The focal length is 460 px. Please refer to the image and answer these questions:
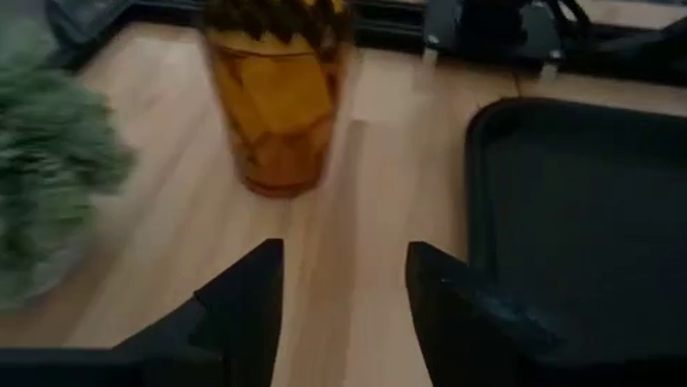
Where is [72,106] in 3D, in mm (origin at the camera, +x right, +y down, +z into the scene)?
(-121, -39, 194)

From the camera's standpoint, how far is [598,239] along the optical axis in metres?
0.294

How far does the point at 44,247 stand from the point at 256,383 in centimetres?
15.8

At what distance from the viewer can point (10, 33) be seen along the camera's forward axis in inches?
7.36

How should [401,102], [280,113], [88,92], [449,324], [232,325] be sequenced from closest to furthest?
1. [232,325]
2. [449,324]
3. [88,92]
4. [280,113]
5. [401,102]

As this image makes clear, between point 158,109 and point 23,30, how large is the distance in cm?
17.1

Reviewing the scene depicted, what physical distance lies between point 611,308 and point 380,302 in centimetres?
12.7

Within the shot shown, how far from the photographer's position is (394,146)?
347mm

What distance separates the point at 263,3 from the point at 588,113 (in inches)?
10.06

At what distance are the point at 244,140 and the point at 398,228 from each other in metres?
0.110

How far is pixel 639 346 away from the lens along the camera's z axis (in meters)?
0.246

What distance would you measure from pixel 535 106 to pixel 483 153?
6.9 cm

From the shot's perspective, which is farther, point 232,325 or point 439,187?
point 439,187

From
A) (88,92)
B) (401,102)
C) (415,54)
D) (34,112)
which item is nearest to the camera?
(34,112)

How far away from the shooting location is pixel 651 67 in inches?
16.57

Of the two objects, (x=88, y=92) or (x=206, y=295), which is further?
(x=88, y=92)

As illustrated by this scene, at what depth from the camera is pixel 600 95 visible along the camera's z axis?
412 mm

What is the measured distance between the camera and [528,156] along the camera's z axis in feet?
1.126

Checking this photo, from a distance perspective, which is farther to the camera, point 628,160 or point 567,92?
point 567,92

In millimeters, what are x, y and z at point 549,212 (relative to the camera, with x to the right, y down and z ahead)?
(134, 12, 307)

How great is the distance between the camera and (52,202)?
0.176 m

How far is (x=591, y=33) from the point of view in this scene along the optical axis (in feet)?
1.456

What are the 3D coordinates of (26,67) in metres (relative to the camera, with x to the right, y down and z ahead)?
(-0.135, -0.054, 0.183)
